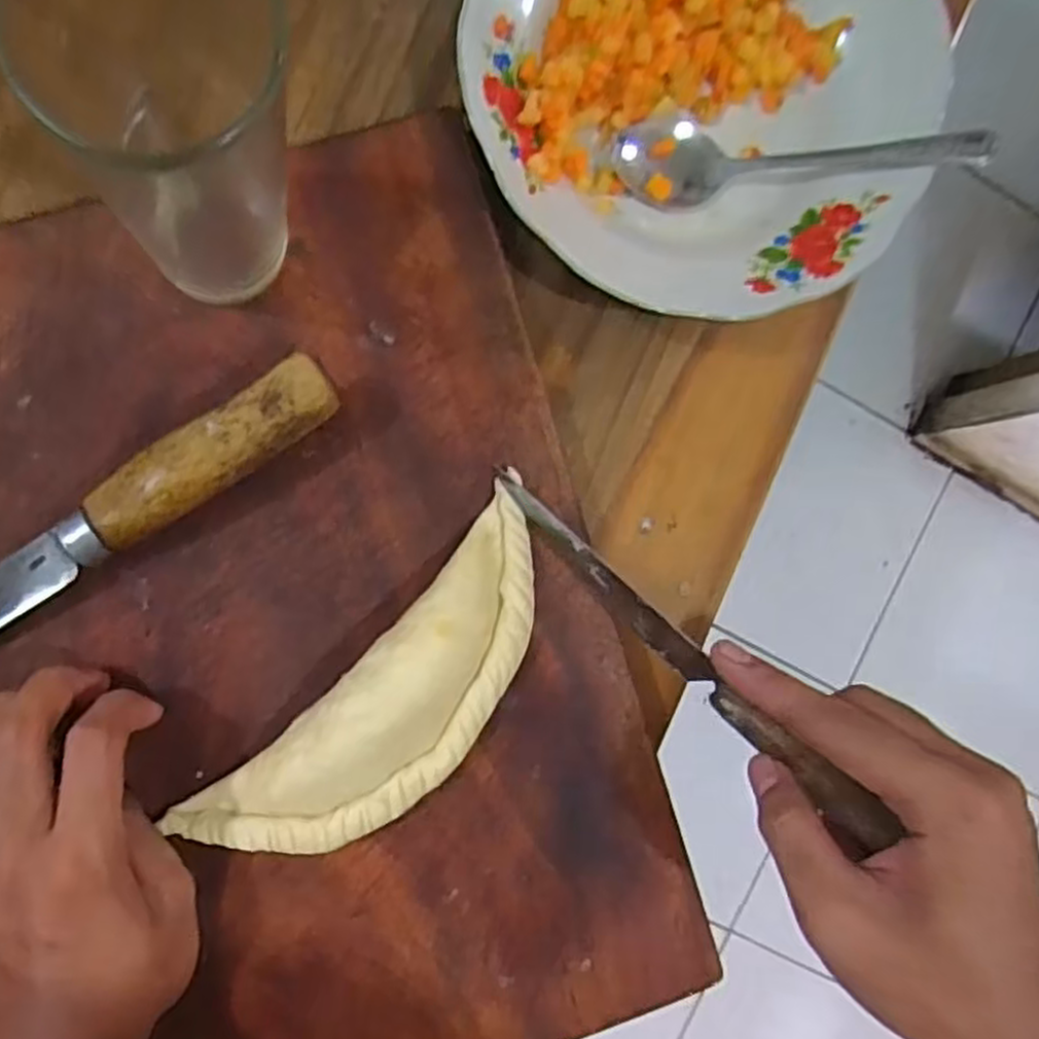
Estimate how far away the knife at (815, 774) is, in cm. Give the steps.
Opposite edges: (505, 469), (884, 849)
Real size across the view ≈ 21.3 cm
Size in the image = √((884 − 505)² + (849 − 469)²) = 537 px
Focal length ≈ 780 px
Distance = focal length × real size / size in the image = 780 × 21.3 / 537 = 30.9 cm
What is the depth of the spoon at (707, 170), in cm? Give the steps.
Opposite edges: (606, 163), (986, 163)
Real size across the view ≈ 16.4 cm
Size in the image = 986 − 606 = 380 px
Distance = focal length × real size / size in the image = 780 × 16.4 / 380 = 33.7 cm
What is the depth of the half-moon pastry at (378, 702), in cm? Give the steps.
Opposite edges: (166, 835), (511, 495)
Real size across the view ≈ 19.5 cm
Size in the image = √((511 − 166)² + (835 − 495)²) = 484 px
Distance = focal length × real size / size in the image = 780 × 19.5 / 484 = 31.4 cm
